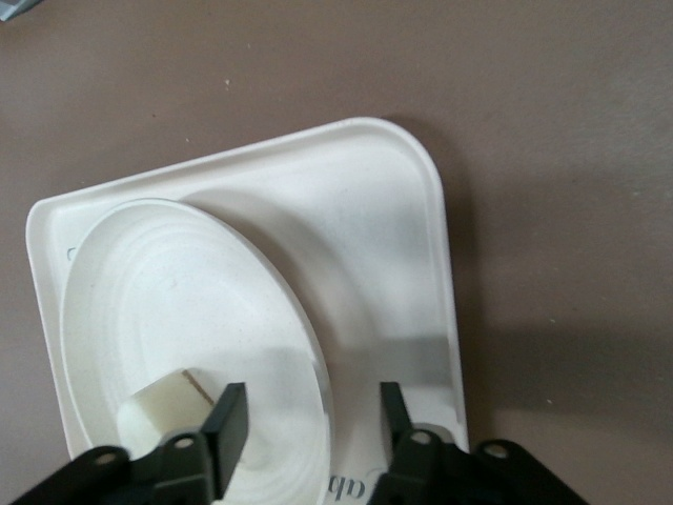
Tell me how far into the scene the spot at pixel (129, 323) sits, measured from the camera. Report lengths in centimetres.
about 26.2 centimetres
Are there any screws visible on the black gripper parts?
Yes, there are round screw heads on the black gripper parts.
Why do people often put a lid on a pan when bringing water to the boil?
A lid traps the heat, so the water boils sooner.
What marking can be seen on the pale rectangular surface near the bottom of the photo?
It has some grey lettering that appears upside down and is partly cut off.
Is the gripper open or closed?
It's open.
